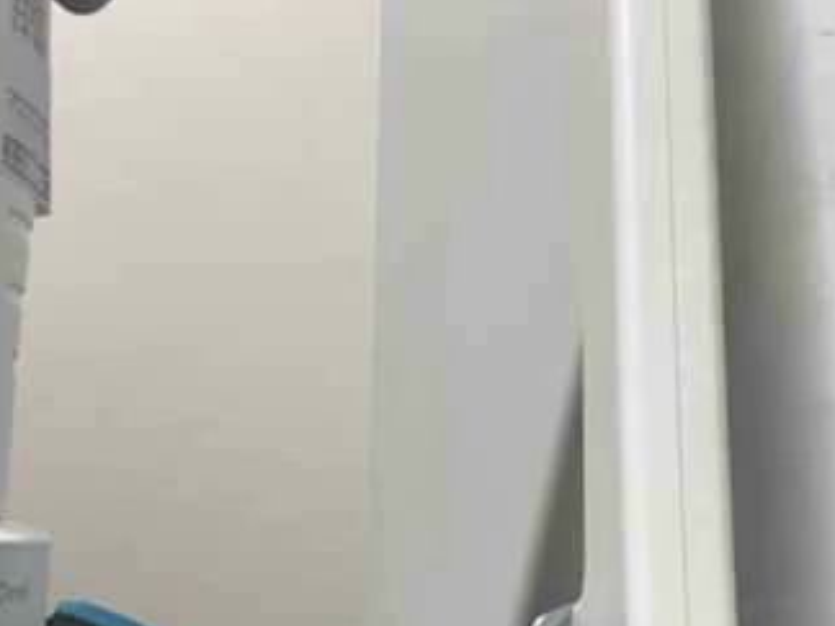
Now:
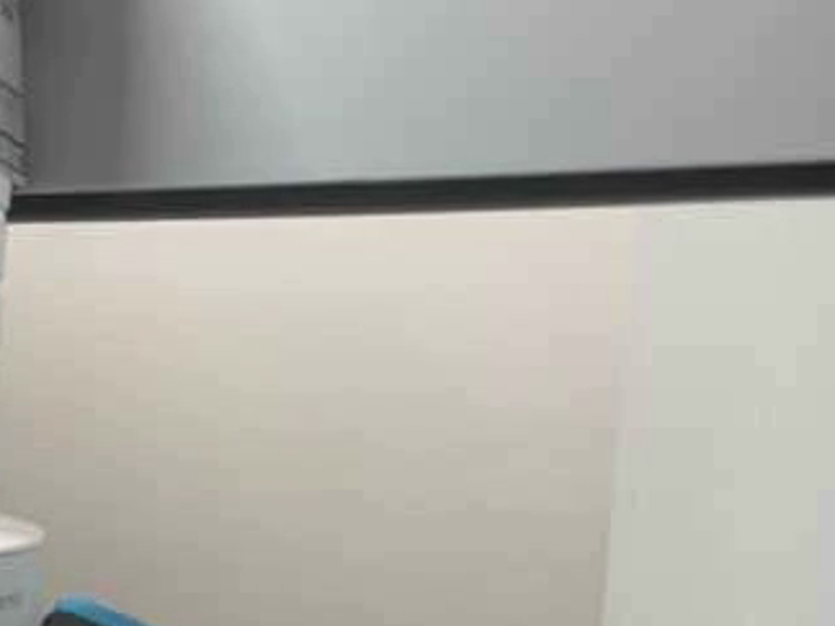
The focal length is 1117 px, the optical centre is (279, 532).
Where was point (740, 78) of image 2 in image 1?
out of view
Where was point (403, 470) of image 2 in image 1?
[179, 482]
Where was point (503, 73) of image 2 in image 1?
out of view
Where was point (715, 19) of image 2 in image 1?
out of view
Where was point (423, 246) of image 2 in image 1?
[193, 286]
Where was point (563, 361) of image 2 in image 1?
[313, 383]
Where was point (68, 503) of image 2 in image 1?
out of view
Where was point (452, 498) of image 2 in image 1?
[224, 506]
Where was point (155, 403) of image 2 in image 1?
out of view
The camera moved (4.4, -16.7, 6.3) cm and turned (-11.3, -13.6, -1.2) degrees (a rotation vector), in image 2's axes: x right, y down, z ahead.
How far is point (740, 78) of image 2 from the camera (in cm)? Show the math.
In image 1: out of view, so can't triangulate
Depth by eye: about 13.3 cm
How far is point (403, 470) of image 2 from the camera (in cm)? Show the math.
In image 1: (179, 482)
Lens distortion: small
Without the rotation = (179, 482) rotated by (11.3, 13.6, 1.2) degrees = (451, 255)
Parallax in y = 255 - 470 = -215 px
Pixels from centre = 255 - 532 = -277 px
Depth = (focal length * move down - pixels from centre * move ahead) / parallax = (1117 * (-16.7) - (-277) * 6.3) / (-215) = (-18653.9 - (-1745.1)) / (-215) = -16908.8 / (-215) = 78.6 cm
